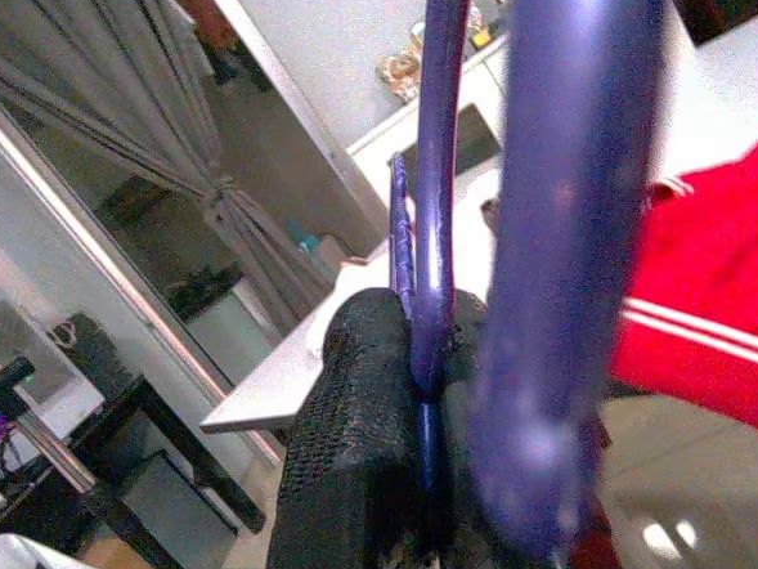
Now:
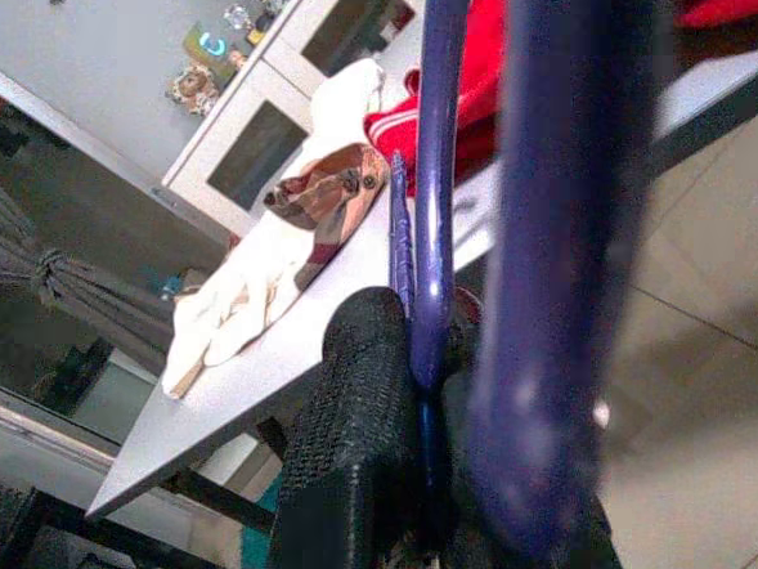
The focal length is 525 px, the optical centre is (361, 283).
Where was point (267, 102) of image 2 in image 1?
[472, 105]
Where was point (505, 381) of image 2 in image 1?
on the gripper
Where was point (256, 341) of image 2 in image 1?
hidden
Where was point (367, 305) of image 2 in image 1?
on the gripper
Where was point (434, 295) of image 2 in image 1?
moved
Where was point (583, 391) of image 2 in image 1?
on the gripper
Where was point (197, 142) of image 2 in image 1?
[392, 123]
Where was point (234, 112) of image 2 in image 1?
hidden
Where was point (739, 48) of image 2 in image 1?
out of view
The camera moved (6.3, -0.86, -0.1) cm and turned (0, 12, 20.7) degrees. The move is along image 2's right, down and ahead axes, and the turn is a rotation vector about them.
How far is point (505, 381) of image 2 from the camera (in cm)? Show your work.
Same point in image 1: it moves with the camera, so can't triangulate
Depth ≈ 6.5 cm
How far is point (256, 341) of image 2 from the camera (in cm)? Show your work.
Same point in image 1: hidden, so can't triangulate
Depth ≈ 49.3 cm
